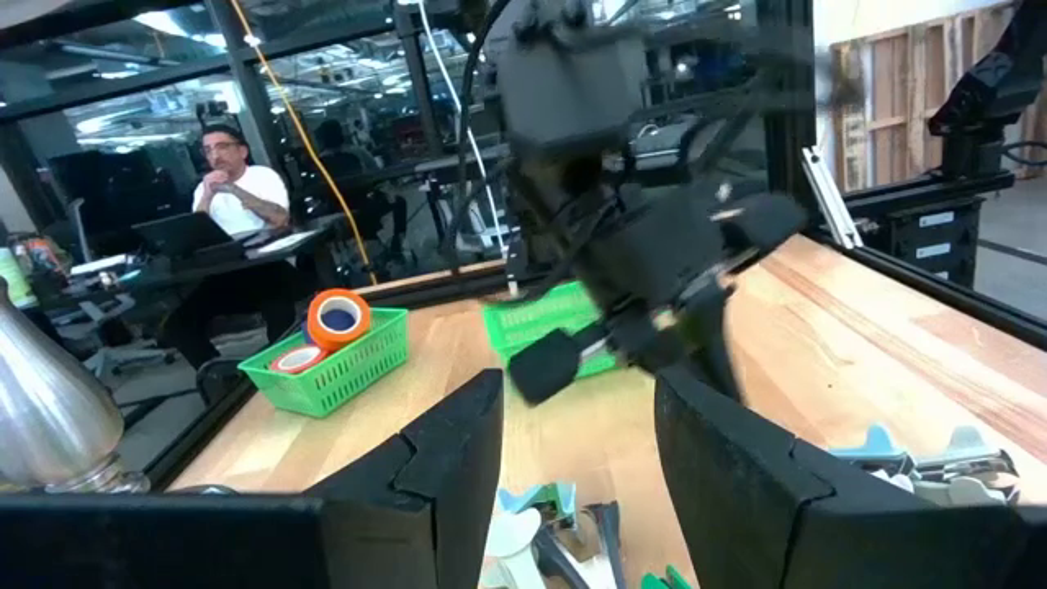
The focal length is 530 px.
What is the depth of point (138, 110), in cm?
305.6
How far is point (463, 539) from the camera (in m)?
0.07
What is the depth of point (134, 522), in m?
0.04
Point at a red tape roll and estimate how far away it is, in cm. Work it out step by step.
Pixel: (339, 305)
Opposite edges: (309, 333), (364, 301)
Apparent span = sqrt((364 - 309)**2 + (333 - 301)**2) = 64 px
Physical span ~ 6.5 cm
Depth = focal length * physical span / apparent span = 530 * 6.5 / 64 = 53.8 cm
